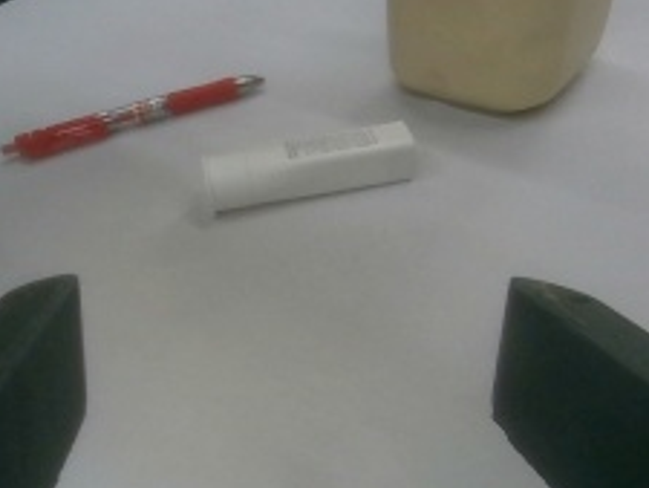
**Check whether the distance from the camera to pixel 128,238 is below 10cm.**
No

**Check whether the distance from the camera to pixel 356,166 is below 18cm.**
No

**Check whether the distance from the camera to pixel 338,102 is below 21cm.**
No

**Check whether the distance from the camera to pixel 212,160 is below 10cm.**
No

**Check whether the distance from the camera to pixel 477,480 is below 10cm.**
No

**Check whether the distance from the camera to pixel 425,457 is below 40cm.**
Yes

